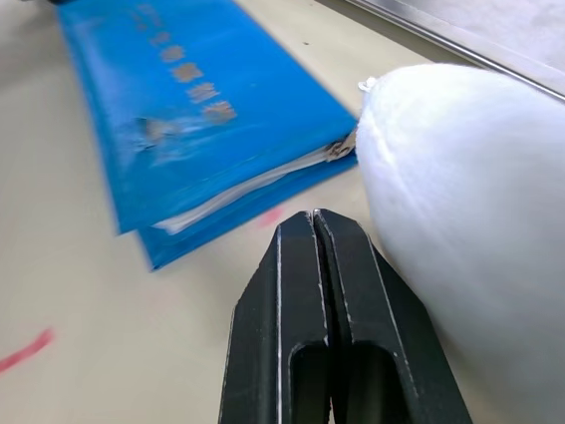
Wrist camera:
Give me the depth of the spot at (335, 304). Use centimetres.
6.4
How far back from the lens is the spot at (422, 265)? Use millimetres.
69
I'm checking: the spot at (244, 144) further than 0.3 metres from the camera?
no
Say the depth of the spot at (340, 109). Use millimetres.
138
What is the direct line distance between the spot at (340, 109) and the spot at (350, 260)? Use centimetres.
8.3
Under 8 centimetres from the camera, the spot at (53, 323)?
no
